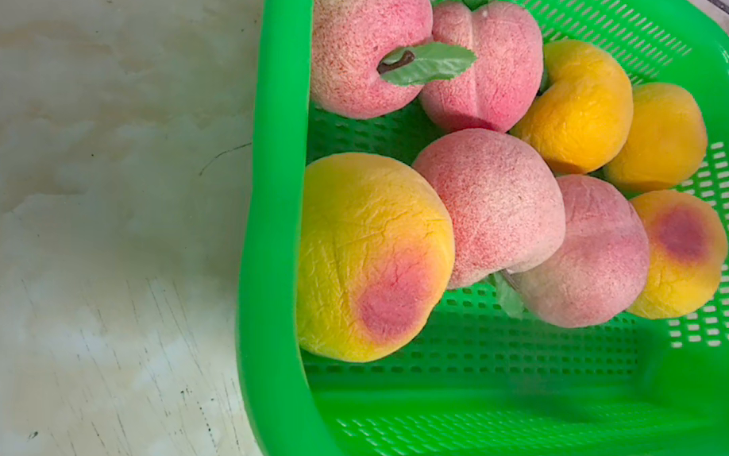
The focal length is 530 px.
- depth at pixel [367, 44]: 21.7 cm
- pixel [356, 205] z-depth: 18.1 cm
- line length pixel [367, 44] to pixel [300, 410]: 14.0 cm
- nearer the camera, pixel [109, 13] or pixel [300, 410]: Pixel [300, 410]
